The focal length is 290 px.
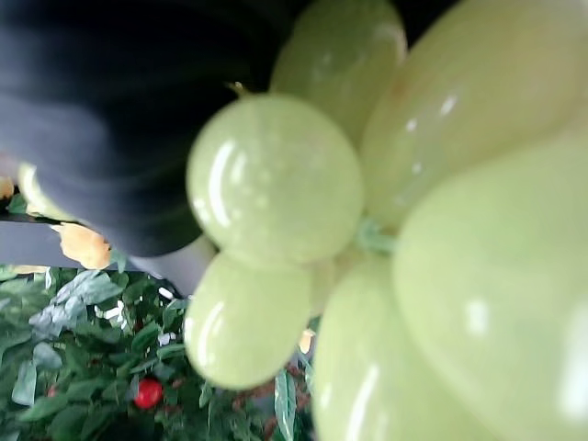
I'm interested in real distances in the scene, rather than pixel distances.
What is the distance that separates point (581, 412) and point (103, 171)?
0.288 feet

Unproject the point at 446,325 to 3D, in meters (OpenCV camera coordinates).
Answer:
(0.027, 0.015, 0.048)

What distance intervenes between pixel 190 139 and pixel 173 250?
0.039 meters

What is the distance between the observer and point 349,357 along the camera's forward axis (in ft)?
0.182

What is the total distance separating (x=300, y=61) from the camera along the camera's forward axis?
2.40 inches

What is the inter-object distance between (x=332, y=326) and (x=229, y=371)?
29mm

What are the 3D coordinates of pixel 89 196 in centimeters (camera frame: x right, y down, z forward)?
(-4.4, -0.9, 6.7)

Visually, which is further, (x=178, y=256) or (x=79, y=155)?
(x=178, y=256)

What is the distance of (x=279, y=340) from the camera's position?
0.073 m

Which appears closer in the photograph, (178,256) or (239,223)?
(239,223)

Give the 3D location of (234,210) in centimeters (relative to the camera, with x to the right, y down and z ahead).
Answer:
(-0.9, -0.4, 5.5)

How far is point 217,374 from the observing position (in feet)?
0.231

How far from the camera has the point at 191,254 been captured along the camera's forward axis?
0.089 m

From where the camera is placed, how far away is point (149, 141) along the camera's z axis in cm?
5.8

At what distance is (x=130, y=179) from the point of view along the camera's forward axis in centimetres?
6.4

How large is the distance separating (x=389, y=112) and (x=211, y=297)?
0.056 m

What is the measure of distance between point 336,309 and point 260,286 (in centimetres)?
1.8

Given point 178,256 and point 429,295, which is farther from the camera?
point 178,256

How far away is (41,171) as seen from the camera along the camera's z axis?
64 millimetres

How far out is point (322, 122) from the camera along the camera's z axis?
0.173ft
